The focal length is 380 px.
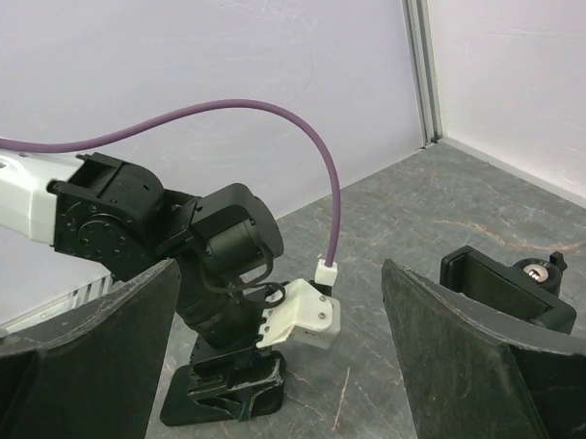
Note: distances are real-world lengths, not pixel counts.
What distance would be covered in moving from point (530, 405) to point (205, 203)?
26.9 cm

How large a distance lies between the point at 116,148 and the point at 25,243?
0.25m

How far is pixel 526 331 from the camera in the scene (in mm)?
79

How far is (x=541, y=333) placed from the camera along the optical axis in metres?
0.08

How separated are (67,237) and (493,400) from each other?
286 millimetres

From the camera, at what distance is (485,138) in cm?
66.5

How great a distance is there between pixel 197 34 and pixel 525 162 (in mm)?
563

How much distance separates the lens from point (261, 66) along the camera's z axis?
0.65 meters

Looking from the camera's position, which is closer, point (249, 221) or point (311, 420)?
point (249, 221)

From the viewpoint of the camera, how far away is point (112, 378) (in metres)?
0.09

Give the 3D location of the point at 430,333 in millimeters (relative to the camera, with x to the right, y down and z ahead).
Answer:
(37, 31, 103)

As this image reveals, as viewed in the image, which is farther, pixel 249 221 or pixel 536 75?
pixel 536 75

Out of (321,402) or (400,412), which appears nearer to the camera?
(400,412)

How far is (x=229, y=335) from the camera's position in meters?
0.34

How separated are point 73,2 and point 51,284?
50.6 centimetres

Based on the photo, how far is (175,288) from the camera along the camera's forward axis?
145mm

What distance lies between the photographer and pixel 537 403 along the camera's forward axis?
0.06m

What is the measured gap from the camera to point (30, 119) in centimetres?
57.7

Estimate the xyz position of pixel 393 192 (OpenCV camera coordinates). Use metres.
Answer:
(0.175, -0.048, 0.658)

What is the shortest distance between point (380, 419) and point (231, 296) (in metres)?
0.19

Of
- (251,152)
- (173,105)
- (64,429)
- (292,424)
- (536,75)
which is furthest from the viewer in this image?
(251,152)

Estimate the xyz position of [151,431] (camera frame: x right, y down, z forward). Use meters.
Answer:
(-0.165, 0.249, 0.436)

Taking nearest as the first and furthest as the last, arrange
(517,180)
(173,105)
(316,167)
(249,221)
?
(249,221) < (517,180) < (173,105) < (316,167)
